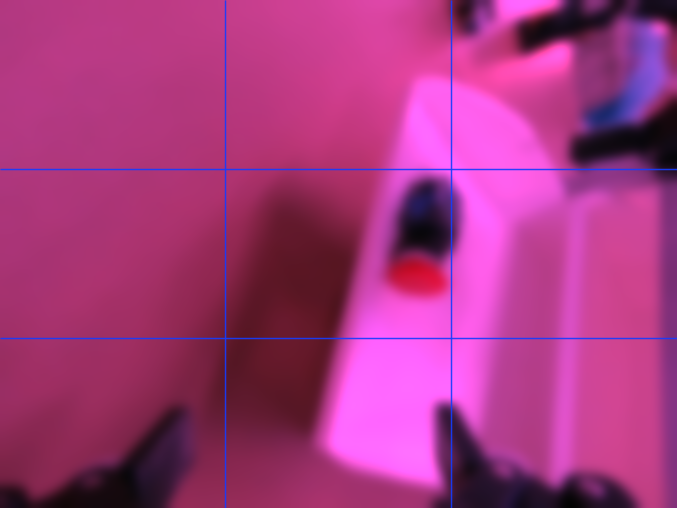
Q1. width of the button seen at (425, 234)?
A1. 4.3 cm

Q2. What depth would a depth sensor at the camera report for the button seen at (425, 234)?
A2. 28.3 cm

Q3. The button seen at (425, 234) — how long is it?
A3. 8.4 cm

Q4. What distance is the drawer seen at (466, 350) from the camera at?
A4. 34.9 cm

